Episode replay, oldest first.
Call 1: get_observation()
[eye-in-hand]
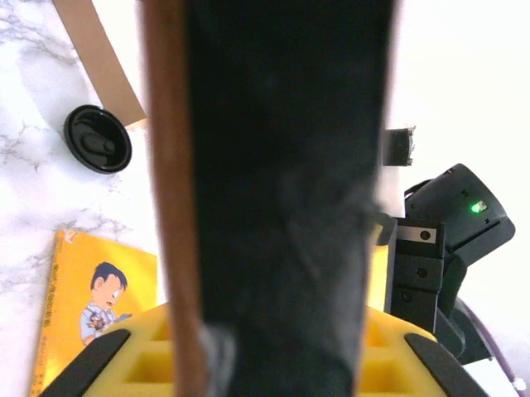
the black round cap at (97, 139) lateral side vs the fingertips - left
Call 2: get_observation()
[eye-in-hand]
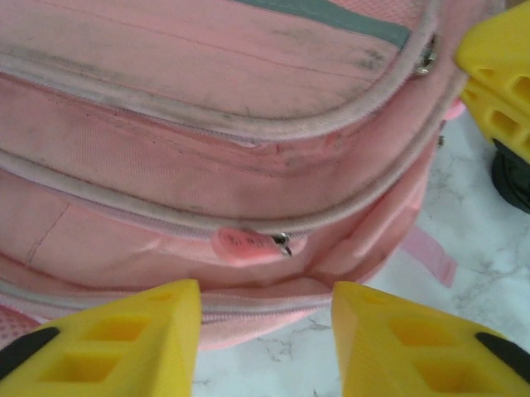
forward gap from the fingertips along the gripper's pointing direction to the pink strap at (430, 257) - 16.8 cm
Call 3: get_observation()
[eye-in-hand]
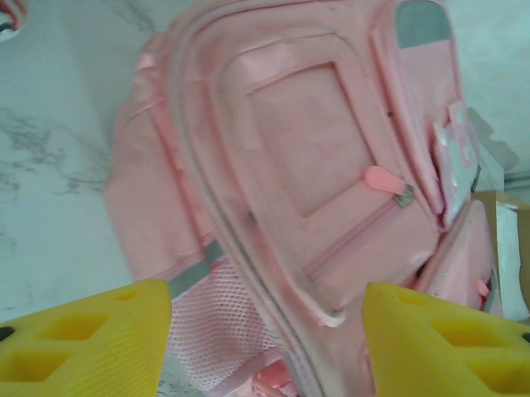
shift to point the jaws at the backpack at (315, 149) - right 2.8 cm, up 0.2 cm
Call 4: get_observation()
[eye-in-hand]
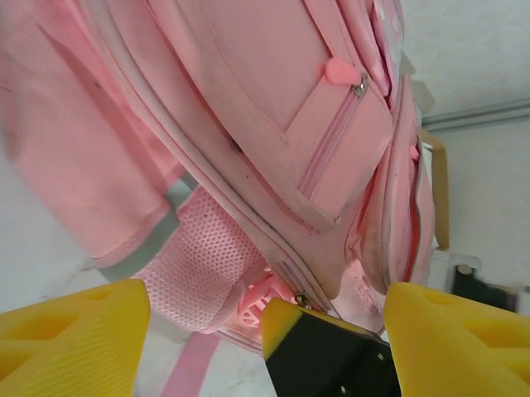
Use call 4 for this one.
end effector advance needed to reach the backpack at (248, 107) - 8.3 cm
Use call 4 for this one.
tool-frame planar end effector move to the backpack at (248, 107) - left 0.9 cm, up 3.5 cm
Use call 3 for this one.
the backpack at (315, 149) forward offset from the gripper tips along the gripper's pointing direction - 11.6 cm
